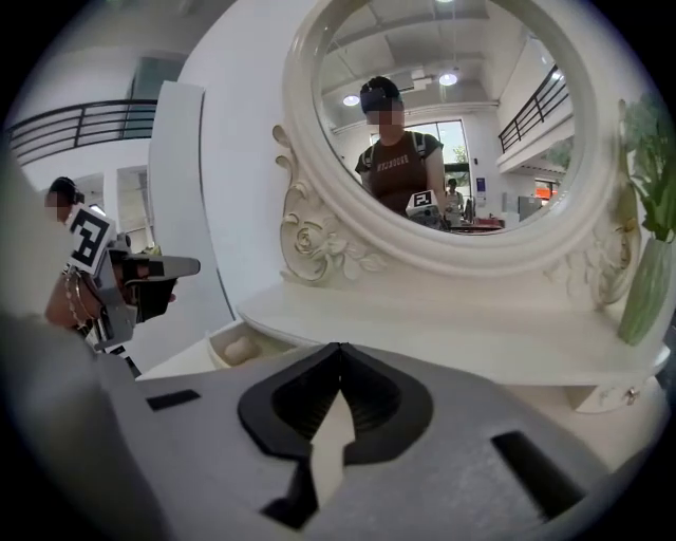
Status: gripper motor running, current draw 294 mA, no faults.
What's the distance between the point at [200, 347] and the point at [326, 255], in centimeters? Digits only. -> 35.7
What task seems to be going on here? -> Working with a dressing table's drawer
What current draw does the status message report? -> 294 mA
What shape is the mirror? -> The mirror is round or oval.
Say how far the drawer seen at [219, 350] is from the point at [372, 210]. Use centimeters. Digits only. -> 32.6
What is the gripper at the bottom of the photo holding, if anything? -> It does not appear to be holding anything.
